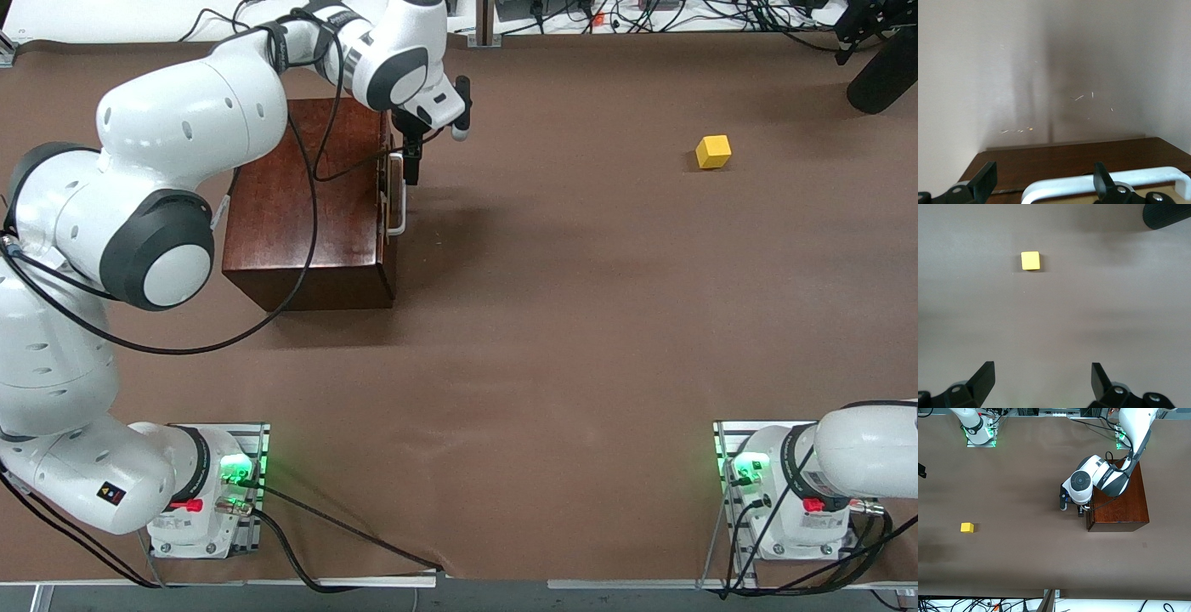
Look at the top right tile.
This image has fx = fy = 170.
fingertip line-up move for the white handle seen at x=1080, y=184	3.3 centimeters to the right, 1.0 centimeters down
